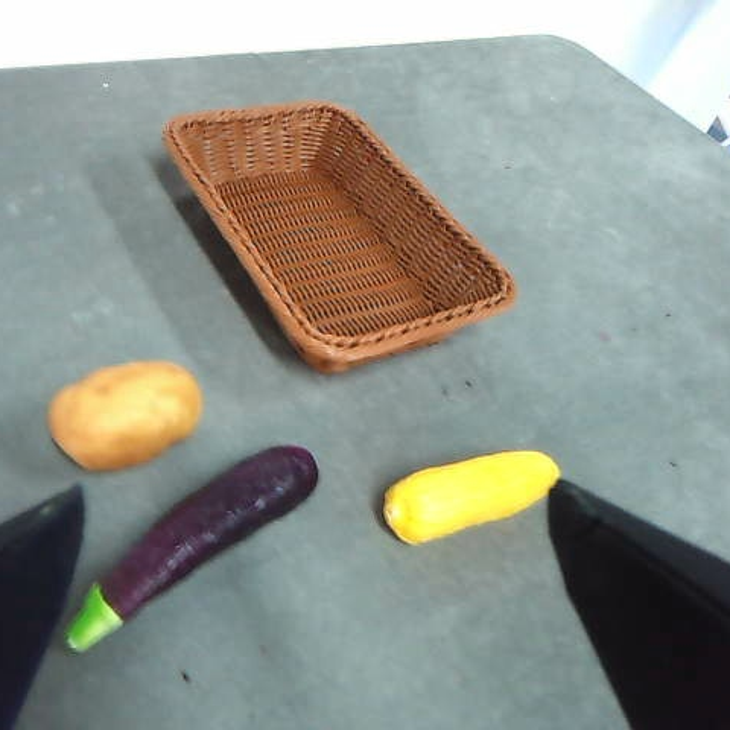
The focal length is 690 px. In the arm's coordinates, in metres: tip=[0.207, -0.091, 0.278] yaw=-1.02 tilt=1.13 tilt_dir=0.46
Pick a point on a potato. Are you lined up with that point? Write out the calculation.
Potato: pixel (119, 417)
Going straight down, the gripper lands: below the picture
Offset right in the picture ≈ -0.078 m
Offset up in the picture ≈ 0.183 m
Picture right, in the arm's axes = (cos(yaw), sin(yaw)) = (cos(-1.02), sin(-1.02)) = (0.523, -0.852)
Picture up, in the arm's axes = (-sin(yaw), cos(yaw)) = (0.852, 0.523)
Move = offset right · picture right + offset up · picture up = -0.078 · (0.523, -0.852) + 0.183 · (0.852, 0.523) = (0.115, 0.162) m
New position = tip + move = (0.207, -0.091) + (0.115, 0.162) = (0.322, 0.071) m
Distance to move = √(0.115² + 0.162²) = 0.199 m
Lined up (within 0.02 m)? 0.199 ≥ 0.02, so no
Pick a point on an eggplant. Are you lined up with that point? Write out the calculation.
Eggplant: pixel (274, 479)
Going straight down, the gripper lands: below the picture
Offset right in the picture ≈ 0.016 m
Offset up in the picture ≈ 0.162 m
Picture right, in the arm's axes = (cos(yaw), sin(yaw)) = (cos(-1.02), sin(-1.02)) = (0.523, -0.852)
Picture up, in the arm's axes = (-sin(yaw), cos(yaw)) = (0.852, 0.523)
Move = offset right · picture right + offset up · picture up = 0.016 · (0.523, -0.852) + 0.162 · (0.852, 0.523) = (0.146, 0.071) m
New position = tip + move = (0.207, -0.091) + (0.146, 0.071) = (0.353, -0.020) m
Distance to move = √(0.146² + 0.071²) = 0.162 m
Lined up (within 0.02 m)? 0.162 ≥ 0.02, so no
